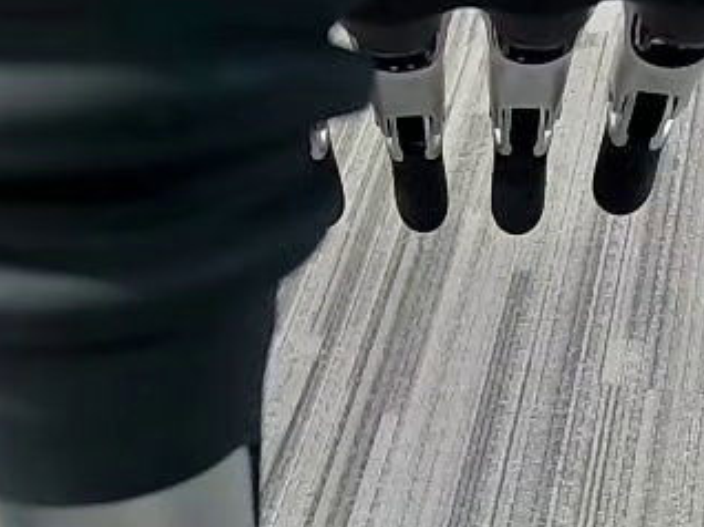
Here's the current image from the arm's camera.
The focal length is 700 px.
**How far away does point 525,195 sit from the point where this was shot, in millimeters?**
187 mm

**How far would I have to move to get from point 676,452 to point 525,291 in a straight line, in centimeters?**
20.6 cm

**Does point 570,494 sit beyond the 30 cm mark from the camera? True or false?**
true

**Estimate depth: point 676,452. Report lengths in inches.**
19.7 in

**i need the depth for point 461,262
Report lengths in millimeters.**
691 mm

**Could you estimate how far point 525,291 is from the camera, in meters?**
0.640 m

